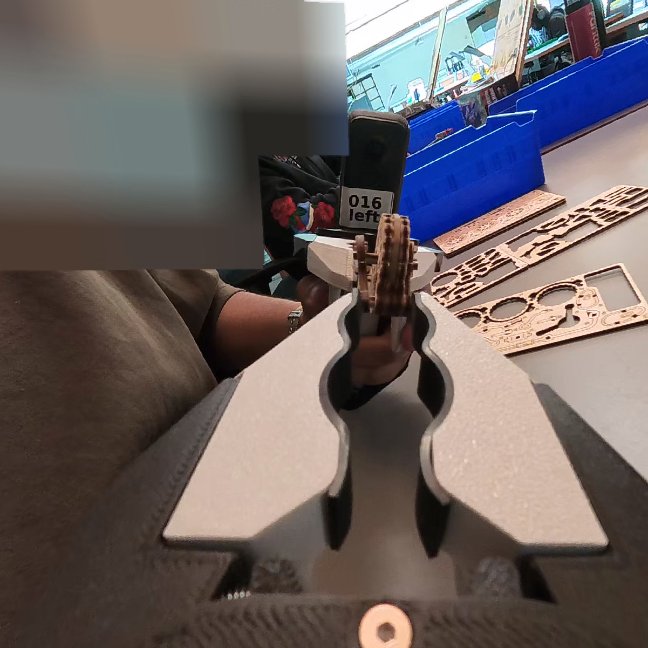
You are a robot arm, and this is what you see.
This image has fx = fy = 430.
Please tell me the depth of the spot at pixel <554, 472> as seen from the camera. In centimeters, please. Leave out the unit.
6.8
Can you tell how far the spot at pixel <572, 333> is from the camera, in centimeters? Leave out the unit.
29.0
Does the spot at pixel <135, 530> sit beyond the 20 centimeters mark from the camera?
no
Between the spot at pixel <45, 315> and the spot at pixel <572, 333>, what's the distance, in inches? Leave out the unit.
13.0
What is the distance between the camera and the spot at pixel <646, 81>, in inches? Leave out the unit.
29.5
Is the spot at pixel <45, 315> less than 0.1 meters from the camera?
no
